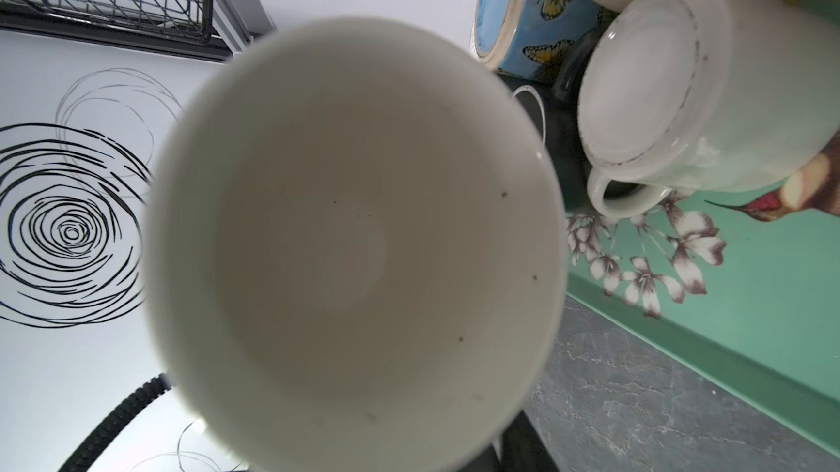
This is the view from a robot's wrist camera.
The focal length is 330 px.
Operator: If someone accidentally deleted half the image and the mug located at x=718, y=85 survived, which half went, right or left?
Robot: left
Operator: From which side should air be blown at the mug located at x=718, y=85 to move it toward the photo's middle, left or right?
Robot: right
